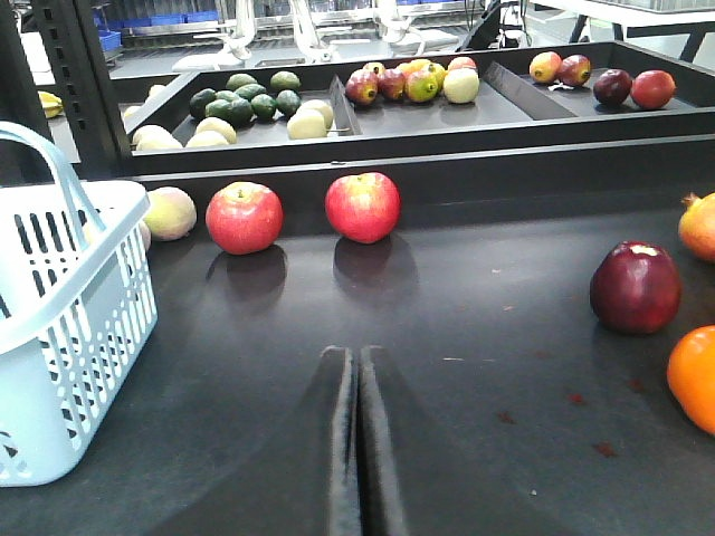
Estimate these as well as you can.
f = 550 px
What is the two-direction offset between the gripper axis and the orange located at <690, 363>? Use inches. Move 10.1 in to the right and 6.3 in down.
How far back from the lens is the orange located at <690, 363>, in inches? Its depth is about 16.5 in.
